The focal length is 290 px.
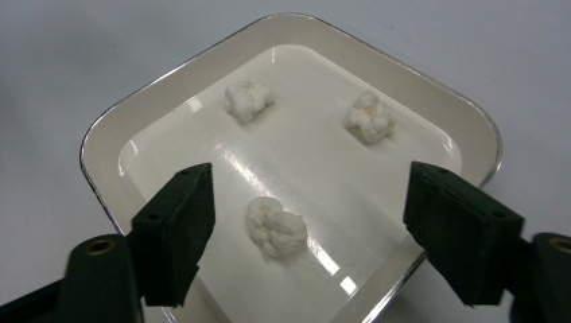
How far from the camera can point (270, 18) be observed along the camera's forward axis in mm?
180

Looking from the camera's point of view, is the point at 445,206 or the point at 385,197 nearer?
the point at 445,206

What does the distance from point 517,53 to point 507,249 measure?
0.167 meters

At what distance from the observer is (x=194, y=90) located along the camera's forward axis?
0.172 m

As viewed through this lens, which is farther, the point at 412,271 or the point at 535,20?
the point at 535,20

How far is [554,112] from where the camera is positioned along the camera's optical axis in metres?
0.148

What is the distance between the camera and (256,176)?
0.140m

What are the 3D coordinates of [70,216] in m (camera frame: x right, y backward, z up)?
(-0.103, -0.139, -0.026)

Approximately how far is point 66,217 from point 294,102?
127 millimetres

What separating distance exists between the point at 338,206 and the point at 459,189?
61mm

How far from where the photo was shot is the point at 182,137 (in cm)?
15.7

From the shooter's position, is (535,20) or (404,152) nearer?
(404,152)

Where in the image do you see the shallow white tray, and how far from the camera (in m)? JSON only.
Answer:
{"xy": [107, 135], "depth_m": 0.148}

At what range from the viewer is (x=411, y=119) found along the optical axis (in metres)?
0.149

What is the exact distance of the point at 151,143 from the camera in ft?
0.516

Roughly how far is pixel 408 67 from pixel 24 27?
0.291 meters

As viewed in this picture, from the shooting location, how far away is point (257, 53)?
0.614 feet

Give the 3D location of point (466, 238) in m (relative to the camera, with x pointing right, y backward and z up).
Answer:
(0.041, -0.065, -0.017)
